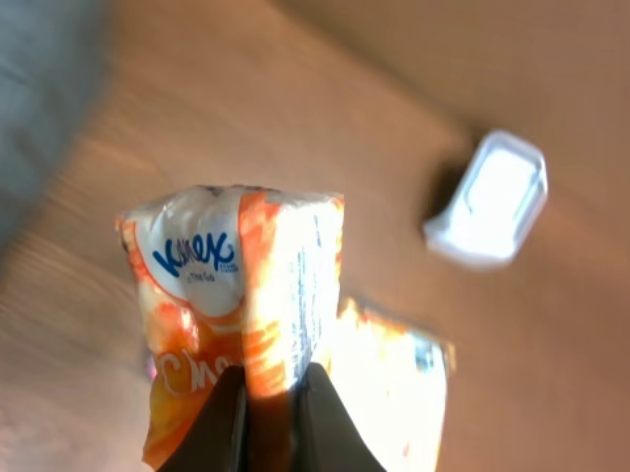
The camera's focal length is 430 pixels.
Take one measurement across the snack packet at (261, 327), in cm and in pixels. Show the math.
Physical size ≈ 4.7 cm
Opposite edges: (144, 326), (328, 328)
Size in pixels = √((328 - 144)² + (328 - 326)²) = 184 px
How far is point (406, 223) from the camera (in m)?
0.536
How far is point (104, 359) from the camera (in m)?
0.433
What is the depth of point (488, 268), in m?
0.559
